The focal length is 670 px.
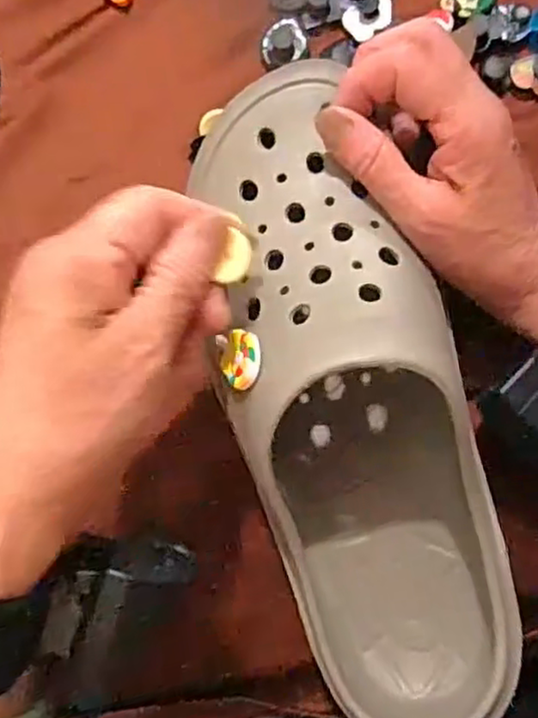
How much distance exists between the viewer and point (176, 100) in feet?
1.207

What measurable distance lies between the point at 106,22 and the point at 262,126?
13.3 centimetres

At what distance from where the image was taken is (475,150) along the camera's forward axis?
251 mm

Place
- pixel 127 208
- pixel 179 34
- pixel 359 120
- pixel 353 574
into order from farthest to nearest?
pixel 179 34 → pixel 353 574 → pixel 359 120 → pixel 127 208

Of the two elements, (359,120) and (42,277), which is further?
(359,120)

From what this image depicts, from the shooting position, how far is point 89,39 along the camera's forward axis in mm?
370

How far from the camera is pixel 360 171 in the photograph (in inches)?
10.55

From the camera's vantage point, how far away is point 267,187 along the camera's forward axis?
0.953ft

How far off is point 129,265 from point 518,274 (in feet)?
0.502

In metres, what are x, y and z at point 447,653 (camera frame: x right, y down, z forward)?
(0.080, 0.131, 0.286)

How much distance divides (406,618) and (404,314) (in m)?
0.141

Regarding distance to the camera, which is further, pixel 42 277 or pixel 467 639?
pixel 467 639

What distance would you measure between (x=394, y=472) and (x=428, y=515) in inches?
0.99

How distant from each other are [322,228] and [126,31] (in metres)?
0.176

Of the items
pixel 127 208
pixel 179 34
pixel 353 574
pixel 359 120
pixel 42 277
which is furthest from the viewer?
pixel 179 34

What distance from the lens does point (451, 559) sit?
294 mm

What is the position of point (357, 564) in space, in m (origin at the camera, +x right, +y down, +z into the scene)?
(0.042, 0.095, 0.303)

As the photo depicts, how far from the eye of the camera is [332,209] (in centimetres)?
28.0

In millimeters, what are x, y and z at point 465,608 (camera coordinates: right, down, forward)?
(89, 112, 289)

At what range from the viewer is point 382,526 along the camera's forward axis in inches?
11.98

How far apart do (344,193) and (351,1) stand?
5.18 inches

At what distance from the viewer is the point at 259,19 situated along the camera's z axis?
0.360 m

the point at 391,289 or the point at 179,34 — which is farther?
the point at 179,34
